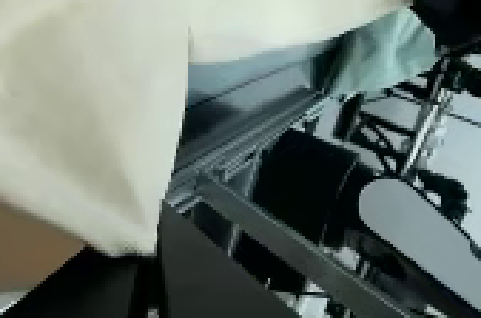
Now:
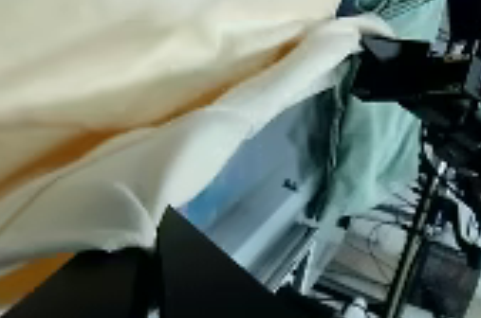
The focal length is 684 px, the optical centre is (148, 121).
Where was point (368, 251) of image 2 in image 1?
hidden
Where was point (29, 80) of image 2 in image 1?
out of view
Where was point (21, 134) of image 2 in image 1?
out of view
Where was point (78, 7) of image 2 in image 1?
out of view
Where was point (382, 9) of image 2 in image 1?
out of view
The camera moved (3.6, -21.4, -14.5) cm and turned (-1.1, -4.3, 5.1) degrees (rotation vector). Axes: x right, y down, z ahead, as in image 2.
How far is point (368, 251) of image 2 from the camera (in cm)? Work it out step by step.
Same point in image 1: hidden, so can't triangulate
Depth by eye ≈ 326.1 cm
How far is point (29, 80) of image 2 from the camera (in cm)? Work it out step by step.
Same point in image 1: out of view, so can't triangulate
Depth by eye ≈ 29.7 cm
